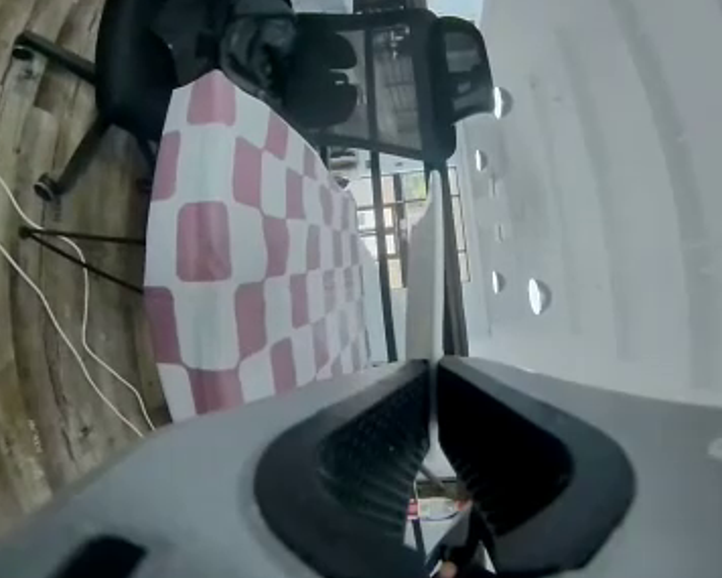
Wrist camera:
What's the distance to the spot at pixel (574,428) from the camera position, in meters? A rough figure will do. 0.06 m
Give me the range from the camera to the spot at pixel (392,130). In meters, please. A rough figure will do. 0.82 m
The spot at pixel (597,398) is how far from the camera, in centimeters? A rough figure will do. 7 cm
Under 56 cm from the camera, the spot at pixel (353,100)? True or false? False
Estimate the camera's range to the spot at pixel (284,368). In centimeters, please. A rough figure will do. 48 cm
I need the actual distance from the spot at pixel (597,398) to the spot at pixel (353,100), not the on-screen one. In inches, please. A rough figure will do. 37 in
